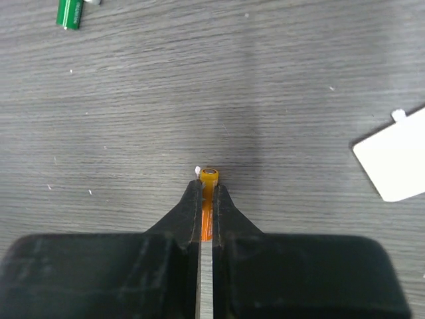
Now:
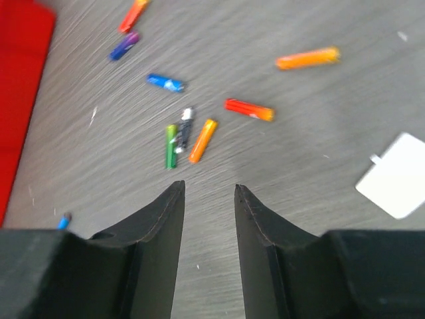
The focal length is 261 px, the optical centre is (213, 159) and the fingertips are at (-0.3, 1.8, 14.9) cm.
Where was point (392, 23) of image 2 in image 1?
out of view
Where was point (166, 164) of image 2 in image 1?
[59, 18]
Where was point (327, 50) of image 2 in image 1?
out of view
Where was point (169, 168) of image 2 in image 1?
[64, 26]
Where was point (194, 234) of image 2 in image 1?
[93, 147]
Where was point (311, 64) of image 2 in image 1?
out of view
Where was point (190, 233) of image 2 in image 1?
[87, 144]
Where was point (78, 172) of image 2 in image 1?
out of view
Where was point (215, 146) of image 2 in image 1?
[157, 14]
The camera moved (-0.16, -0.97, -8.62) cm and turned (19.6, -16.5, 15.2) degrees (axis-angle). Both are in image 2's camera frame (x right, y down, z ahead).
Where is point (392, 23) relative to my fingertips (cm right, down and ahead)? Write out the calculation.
Same point in image 1: out of view, so can't triangulate
Estimated depth ≈ 17.2 cm
Right of the camera ≈ 12.0 cm
Down from the camera ≈ -9.1 cm
From the fingertips = (right, down, depth) − fingertips = (12.0, -9.1, 17.2) − (-0.3, 1.8, 14.9) = (12.3, -10.9, 2.3) cm
Would the fingertips close on that exact spot? no
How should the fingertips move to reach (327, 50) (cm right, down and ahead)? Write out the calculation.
Same point in image 1: out of view, so can't triangulate
Estimated depth ≈ 18.3 cm
Right of the camera = (x − centre x) × depth / focal length = (327 − 213) × 18.3 / 261 = 8.0 cm
Down from the camera = (y − centre y) × depth / focal length = (50 − 159) × 18.3 / 261 = -7.6 cm
From the fingertips = (right, down, depth) − fingertips = (8.0, -7.6, 18.3) − (-0.3, 1.8, 14.9) = (8.3, -9.4, 3.4) cm
Would the fingertips close on that exact spot? no
